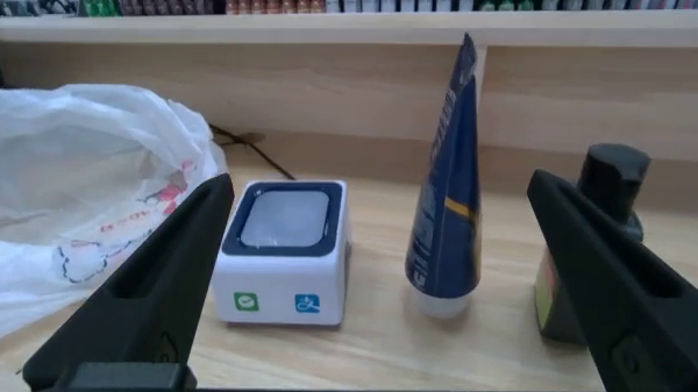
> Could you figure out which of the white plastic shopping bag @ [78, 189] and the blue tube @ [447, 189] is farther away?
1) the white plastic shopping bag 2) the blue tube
1
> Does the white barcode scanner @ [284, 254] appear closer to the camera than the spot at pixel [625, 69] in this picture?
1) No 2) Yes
2
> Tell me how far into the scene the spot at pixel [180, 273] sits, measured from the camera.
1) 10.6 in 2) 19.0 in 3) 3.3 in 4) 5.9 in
3
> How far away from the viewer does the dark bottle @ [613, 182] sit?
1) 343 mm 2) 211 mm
2
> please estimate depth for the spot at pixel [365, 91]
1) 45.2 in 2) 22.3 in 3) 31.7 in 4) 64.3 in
2
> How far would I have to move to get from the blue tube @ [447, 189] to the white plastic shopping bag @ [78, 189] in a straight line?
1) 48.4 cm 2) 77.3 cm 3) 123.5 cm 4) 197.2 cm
1
